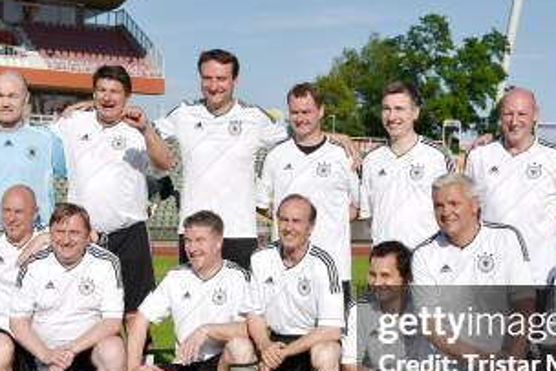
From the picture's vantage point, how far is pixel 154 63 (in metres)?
38.9

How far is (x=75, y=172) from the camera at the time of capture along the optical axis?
589cm

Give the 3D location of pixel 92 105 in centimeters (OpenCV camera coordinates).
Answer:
(-118, -51, 597)

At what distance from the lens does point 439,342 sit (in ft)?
15.4

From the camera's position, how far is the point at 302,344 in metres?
4.85

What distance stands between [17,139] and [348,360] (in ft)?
7.80

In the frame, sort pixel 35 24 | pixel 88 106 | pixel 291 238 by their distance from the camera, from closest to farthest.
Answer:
pixel 291 238, pixel 88 106, pixel 35 24

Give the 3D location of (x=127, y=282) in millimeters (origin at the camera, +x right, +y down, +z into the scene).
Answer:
(-972, 625, 6021)

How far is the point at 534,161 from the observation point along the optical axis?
527 cm

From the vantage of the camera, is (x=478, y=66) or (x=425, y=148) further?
(x=478, y=66)

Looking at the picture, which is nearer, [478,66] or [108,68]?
[108,68]

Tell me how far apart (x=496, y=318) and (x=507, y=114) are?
3.92ft

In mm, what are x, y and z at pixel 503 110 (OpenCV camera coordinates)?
(1242, -411, 5222)

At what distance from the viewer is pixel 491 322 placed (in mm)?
4695

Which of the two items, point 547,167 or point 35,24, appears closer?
point 547,167

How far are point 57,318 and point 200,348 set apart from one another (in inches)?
31.4

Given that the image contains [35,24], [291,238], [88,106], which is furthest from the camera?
[35,24]

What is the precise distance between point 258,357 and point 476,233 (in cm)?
135

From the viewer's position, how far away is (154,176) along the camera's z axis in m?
6.02

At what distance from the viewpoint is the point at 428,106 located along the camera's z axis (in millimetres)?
40694

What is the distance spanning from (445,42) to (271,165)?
36.2 metres

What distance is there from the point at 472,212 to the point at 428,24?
3709 cm

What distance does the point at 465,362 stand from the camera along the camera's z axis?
4709 mm
